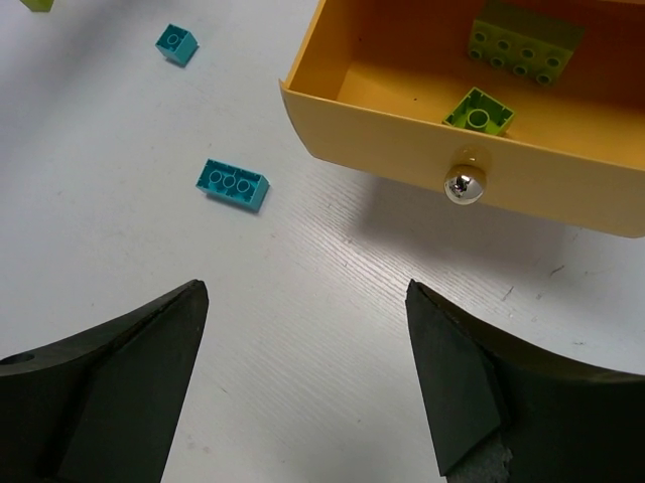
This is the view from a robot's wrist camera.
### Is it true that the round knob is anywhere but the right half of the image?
no

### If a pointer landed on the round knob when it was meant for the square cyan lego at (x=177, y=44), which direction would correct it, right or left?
left

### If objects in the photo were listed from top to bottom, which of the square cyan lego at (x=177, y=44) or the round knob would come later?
the round knob

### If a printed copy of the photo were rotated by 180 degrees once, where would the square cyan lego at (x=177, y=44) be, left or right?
right

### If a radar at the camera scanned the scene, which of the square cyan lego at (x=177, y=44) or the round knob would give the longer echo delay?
the square cyan lego

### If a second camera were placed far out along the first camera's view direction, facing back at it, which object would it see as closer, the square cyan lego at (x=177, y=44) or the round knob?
the square cyan lego

